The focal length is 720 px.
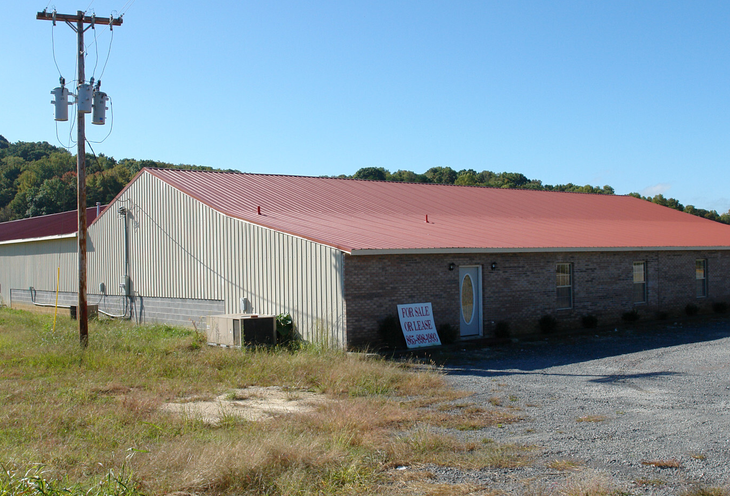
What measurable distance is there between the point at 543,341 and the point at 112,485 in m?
14.2

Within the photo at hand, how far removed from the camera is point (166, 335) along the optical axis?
19.0 metres

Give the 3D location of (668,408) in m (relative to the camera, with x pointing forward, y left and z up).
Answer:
(9.88, -4.20, -2.21)

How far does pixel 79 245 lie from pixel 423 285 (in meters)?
8.04

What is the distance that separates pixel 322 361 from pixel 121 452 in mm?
6817

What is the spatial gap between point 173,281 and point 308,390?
1051 cm

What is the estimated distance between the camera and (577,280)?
2063 centimetres

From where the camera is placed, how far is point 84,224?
55.4 feet

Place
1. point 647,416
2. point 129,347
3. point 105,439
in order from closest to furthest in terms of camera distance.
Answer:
point 105,439 → point 647,416 → point 129,347

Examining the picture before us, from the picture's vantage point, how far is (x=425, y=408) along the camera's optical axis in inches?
399

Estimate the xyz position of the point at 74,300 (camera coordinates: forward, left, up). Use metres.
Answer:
(26.32, 10.64, -1.93)

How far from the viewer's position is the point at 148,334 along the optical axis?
19169mm

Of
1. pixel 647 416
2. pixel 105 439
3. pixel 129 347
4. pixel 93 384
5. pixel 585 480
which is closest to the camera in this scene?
pixel 585 480

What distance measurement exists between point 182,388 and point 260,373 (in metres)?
1.91

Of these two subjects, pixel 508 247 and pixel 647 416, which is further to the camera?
pixel 508 247

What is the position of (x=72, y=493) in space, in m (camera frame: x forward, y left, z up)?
(5.44, 2.23, -1.87)

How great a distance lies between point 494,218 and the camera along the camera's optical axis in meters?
24.7

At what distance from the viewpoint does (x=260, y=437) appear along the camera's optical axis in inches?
304

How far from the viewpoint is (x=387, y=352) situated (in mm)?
15989

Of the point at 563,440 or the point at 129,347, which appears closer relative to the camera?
the point at 563,440

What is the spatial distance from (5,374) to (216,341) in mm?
4785

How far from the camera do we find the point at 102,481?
573 centimetres

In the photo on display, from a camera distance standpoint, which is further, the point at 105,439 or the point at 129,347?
the point at 129,347
